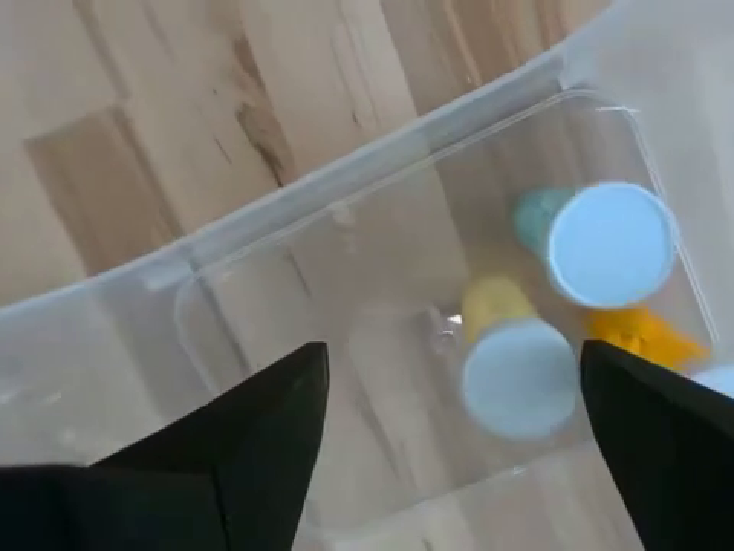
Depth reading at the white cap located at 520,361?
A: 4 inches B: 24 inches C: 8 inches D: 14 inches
A
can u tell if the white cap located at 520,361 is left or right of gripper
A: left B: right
B
